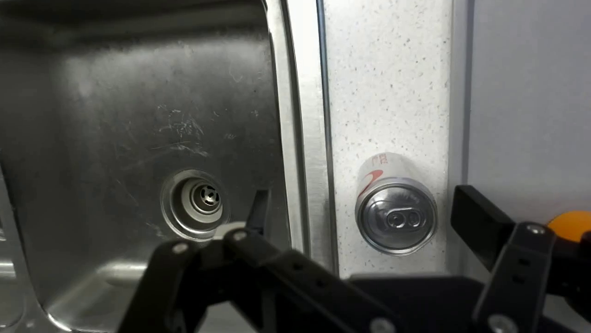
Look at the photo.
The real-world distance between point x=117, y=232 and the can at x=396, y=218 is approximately five hundred millimetres.
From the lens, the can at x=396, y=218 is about two hundred thirty-four millimetres away.
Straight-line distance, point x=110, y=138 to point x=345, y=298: five hundred forty-seven millimetres.
